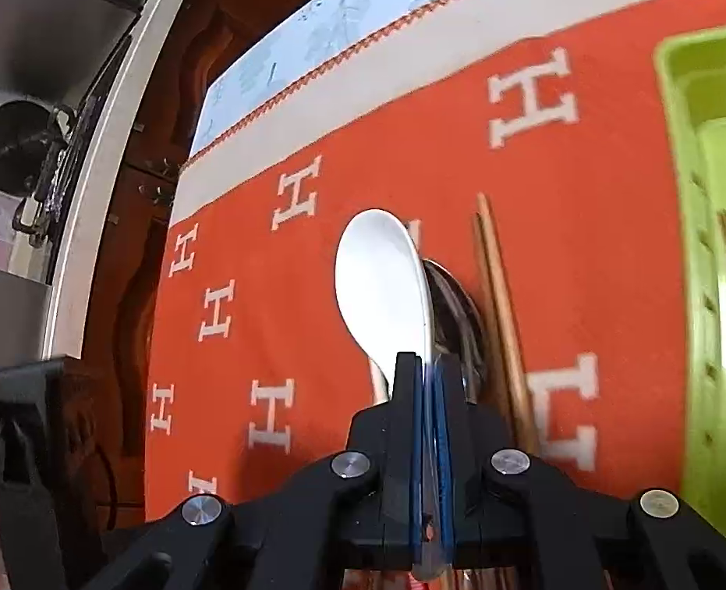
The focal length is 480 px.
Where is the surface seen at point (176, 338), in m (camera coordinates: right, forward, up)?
(-0.165, 0.401, -0.040)

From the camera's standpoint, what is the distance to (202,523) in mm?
69

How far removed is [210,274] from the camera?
0.38 meters

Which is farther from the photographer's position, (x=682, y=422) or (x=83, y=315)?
(x=83, y=315)

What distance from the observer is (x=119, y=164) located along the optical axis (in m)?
0.51

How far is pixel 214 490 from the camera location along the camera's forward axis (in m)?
0.31

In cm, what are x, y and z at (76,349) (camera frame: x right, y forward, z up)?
(-30.2, 43.5, -6.2)

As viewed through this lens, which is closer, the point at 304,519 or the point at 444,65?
the point at 304,519

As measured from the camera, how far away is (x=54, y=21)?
0.62 metres

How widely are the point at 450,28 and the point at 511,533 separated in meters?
0.27

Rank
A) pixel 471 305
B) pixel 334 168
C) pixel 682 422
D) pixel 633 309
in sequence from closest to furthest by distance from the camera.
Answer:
1. pixel 682 422
2. pixel 633 309
3. pixel 471 305
4. pixel 334 168

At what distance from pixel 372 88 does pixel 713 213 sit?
222 mm

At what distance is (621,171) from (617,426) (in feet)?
0.33

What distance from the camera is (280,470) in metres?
0.27

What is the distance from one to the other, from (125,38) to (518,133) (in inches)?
29.09

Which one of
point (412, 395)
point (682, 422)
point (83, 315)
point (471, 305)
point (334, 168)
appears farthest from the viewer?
point (83, 315)

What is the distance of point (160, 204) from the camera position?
0.56 meters

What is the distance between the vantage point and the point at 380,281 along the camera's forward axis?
15.8 cm

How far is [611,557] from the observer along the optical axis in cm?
6.4

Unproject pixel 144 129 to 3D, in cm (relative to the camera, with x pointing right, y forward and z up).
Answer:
(-28.8, 54.8, 20.4)

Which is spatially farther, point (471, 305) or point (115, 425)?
point (115, 425)

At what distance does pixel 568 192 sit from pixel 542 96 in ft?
0.18

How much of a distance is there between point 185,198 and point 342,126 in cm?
23.5
